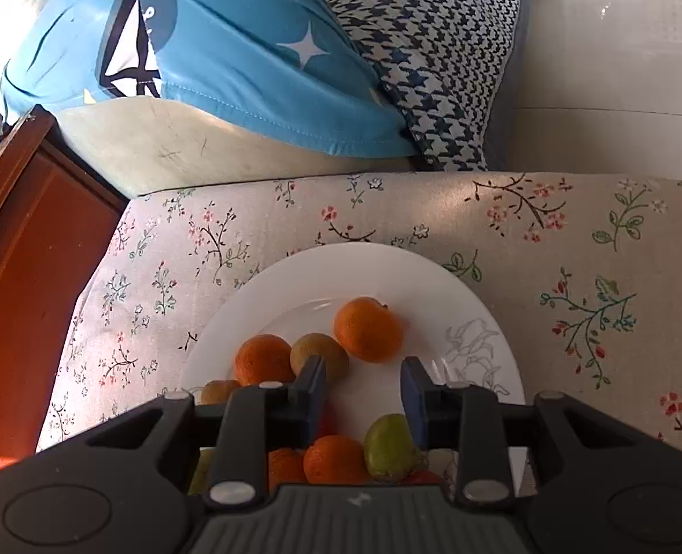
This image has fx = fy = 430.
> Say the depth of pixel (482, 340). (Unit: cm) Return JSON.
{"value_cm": 18.1}
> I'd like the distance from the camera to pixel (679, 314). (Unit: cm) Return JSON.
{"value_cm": 15.0}
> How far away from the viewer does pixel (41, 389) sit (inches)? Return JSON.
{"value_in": 14.6}
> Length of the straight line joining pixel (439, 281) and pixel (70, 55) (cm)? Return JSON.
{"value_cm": 30.0}
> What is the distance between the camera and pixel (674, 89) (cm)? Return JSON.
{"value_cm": 55.0}
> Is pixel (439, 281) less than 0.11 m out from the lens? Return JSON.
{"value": false}
